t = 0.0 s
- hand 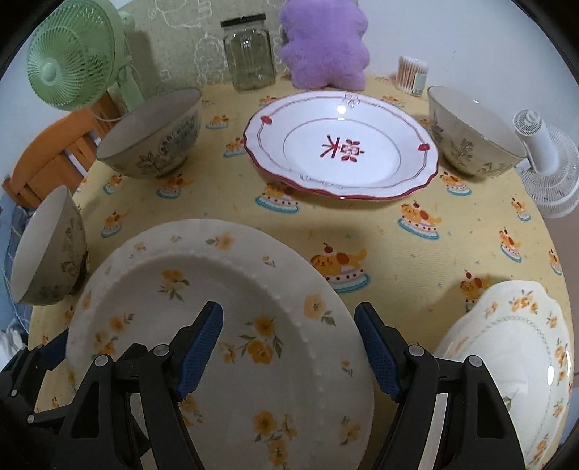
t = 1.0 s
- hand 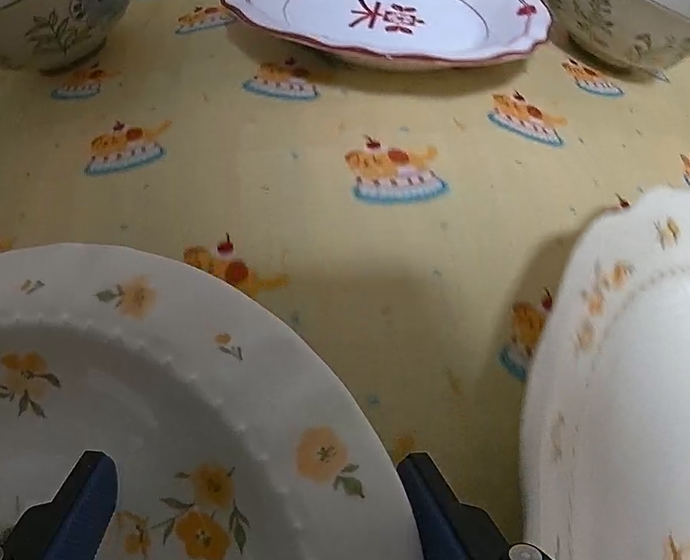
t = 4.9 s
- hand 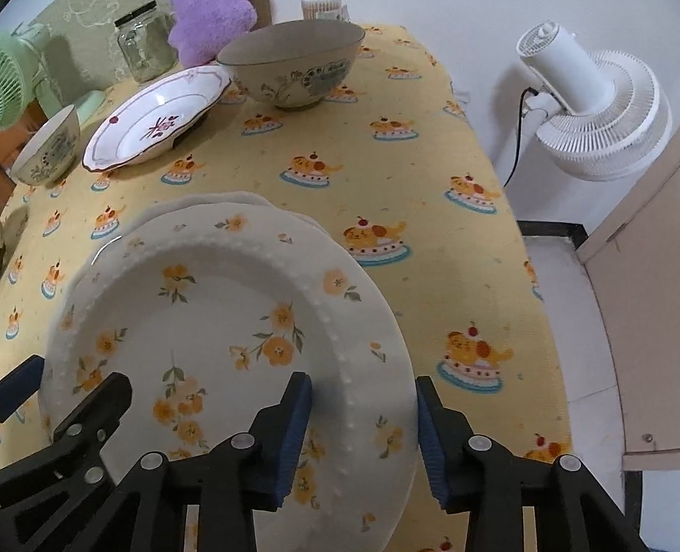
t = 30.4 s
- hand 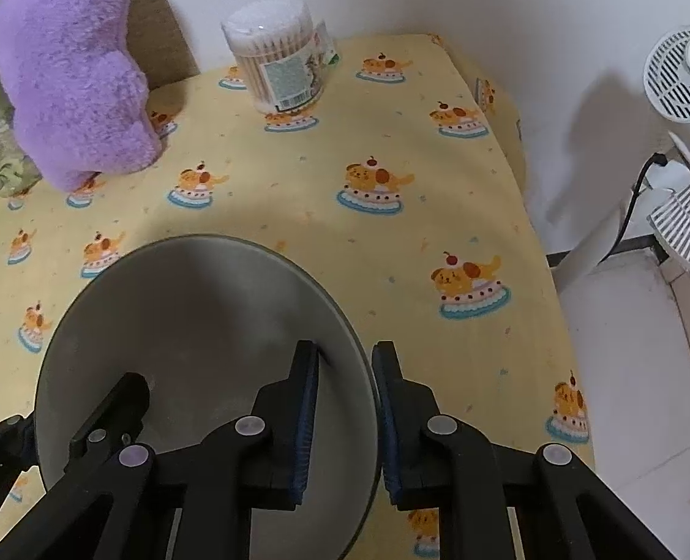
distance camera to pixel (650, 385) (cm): 75.4
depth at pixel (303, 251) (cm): 20.2
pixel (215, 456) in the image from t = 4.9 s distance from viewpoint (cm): 6.5
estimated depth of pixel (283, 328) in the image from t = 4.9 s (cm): 13.3
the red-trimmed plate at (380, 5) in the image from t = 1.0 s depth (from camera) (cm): 24.8
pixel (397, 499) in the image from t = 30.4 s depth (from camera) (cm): 6.9
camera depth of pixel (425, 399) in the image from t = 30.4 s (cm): 9.2
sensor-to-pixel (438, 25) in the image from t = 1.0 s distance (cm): 23.9
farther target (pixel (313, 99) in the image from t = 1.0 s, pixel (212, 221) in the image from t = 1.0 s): pixel (313, 99) in the image from t = 1.0 s
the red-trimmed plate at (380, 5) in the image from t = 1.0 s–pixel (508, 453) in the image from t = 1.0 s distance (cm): 24.5
